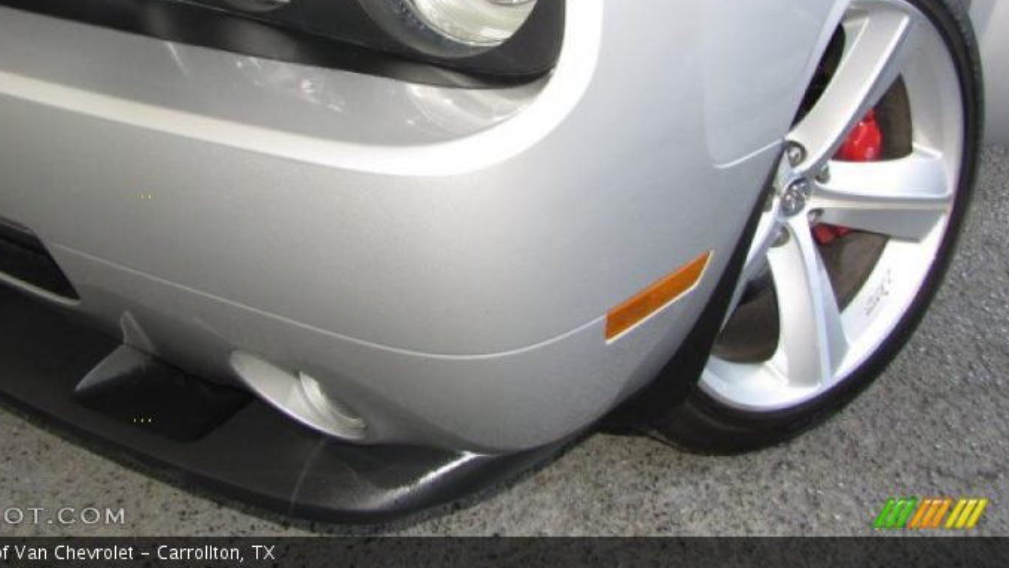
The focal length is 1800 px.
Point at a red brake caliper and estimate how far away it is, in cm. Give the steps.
Position in the image: (854, 151)
Edges: (823, 243), (874, 111)
Size in pixels = √((874 − 823)² + (243 − 111)²) = 142 px
Physical size ≈ 18.9 cm
Distance from the camera = focal length × physical size ÷ size in pixels = 1800 × 18.9 ÷ 142 = 239.6 cm
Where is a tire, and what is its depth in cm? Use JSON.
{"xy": [862, 219], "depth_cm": 229.8}
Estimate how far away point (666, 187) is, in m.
1.765
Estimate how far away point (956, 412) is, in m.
2.394
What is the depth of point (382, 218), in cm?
164.9
